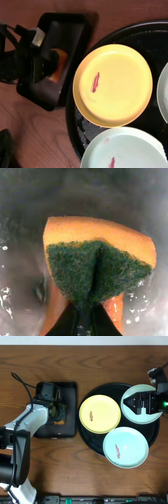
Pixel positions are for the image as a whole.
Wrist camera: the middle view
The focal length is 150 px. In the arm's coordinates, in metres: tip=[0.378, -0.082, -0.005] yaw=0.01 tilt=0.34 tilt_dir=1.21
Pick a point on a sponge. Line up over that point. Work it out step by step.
Sponge: at (97, 268)
Spot straight below the gripper: (82, 305)
Offset right in the picture: about 0.004 m
Offset up in the picture: about 0.028 m
Picture right, in the arm's axes = (cos(yaw), sin(yaw)) = (cos(0.01), sin(0.01)) = (1.000, 0.010)
Picture up, in the arm's axes = (-sin(yaw), cos(yaw)) = (-0.010, 1.000)
Move = offset right * picture right + offset up * picture up = 0.004 * (1.000, 0.010) + 0.028 * (-0.010, 1.000) = (0.004, 0.028) m
New position = tip + move = (0.378, -0.082) + (0.004, 0.028) = (0.382, -0.054) m
Length of the move = sqrt(0.004^2 + 0.028^2) = 0.028 m
Already lined up (within 0.02 m)? 0.028 >= 0.02, so no
